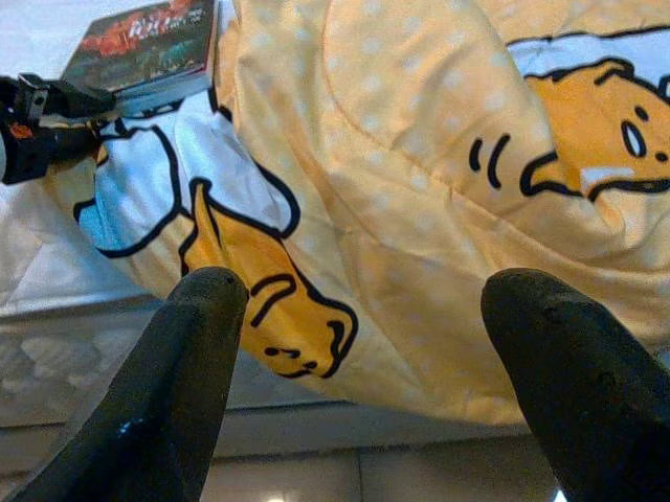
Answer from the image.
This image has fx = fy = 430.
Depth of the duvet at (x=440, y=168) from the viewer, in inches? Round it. The duvet at (x=440, y=168) sits about 10 inches away.
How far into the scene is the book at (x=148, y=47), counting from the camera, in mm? Approximately 383 millimeters.
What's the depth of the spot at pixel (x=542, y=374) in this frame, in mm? Roughly 78 millimeters.
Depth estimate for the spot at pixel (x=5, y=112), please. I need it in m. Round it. The depth is 0.26 meters.
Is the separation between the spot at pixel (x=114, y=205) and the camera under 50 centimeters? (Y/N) Y
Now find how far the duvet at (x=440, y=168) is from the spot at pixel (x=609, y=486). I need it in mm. Around 200 millimeters, point to point.
